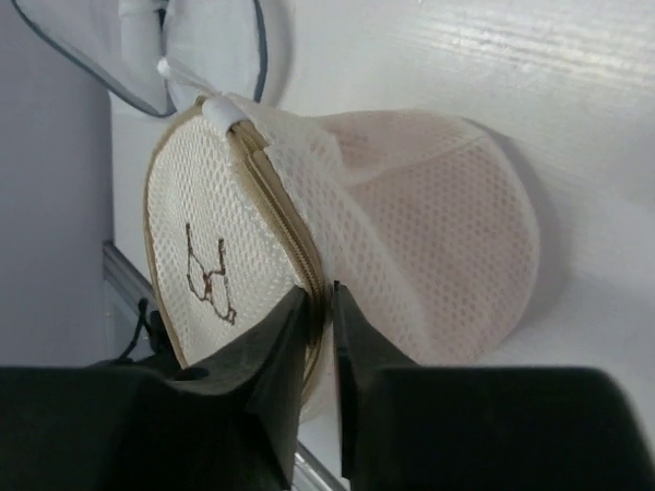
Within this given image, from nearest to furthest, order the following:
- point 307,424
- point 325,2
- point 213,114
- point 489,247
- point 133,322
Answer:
point 213,114 → point 489,247 → point 325,2 → point 307,424 → point 133,322

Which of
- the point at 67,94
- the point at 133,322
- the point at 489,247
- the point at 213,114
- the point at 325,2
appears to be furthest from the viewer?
the point at 133,322

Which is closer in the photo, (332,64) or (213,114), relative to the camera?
(213,114)

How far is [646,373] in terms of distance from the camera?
0.209m

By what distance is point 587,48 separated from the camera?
0.200 meters

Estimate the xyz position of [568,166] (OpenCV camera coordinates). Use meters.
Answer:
(0.124, -0.041, 0.216)

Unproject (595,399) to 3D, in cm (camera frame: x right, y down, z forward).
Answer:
(2.0, 1.2, 3.2)

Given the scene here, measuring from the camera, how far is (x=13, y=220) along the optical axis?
2.061 ft

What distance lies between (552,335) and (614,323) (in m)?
0.032

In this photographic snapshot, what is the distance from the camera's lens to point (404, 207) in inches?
7.23

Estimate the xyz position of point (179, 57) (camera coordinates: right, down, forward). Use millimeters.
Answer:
(-147, -188, 425)

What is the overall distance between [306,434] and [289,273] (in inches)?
13.12

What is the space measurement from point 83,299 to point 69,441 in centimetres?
84.0

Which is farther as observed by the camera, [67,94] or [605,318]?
[67,94]

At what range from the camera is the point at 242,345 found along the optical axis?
9.0 cm

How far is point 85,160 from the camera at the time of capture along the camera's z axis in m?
0.660

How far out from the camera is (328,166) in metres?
0.162

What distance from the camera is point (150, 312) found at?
629 mm

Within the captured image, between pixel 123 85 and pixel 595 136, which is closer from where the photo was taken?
pixel 595 136

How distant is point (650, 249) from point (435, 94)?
143mm

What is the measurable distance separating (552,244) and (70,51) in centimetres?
44.9

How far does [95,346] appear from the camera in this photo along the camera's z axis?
0.821m

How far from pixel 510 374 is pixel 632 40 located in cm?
22.2
